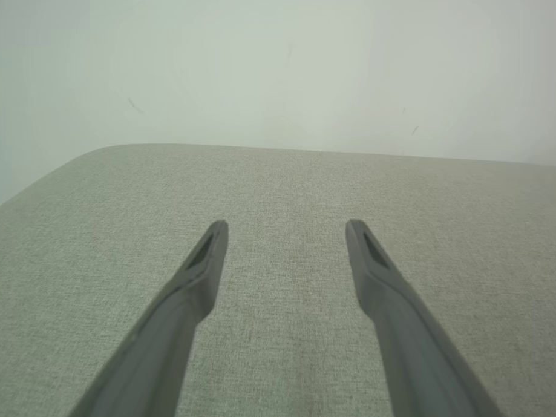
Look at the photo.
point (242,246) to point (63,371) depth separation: 86 mm
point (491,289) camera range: 221 mm
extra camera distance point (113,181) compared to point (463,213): 63 mm
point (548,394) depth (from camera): 162 mm
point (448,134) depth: 623 mm
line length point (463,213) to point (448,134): 397 mm
